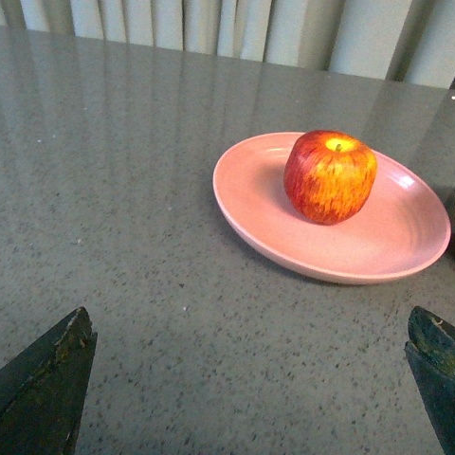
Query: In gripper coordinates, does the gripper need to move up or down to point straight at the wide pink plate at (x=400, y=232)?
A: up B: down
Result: B: down
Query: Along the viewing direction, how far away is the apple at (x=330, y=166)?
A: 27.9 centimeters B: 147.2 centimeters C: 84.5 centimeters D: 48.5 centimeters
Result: A: 27.9 centimeters
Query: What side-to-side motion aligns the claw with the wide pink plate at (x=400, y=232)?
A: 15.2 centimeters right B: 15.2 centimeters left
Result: A: 15.2 centimeters right
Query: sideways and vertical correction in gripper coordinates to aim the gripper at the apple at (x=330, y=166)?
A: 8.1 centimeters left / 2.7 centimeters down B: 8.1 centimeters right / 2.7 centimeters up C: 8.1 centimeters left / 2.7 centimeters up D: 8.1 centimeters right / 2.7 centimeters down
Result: D: 8.1 centimeters right / 2.7 centimeters down
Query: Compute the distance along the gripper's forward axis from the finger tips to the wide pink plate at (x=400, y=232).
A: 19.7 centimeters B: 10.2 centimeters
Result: A: 19.7 centimeters
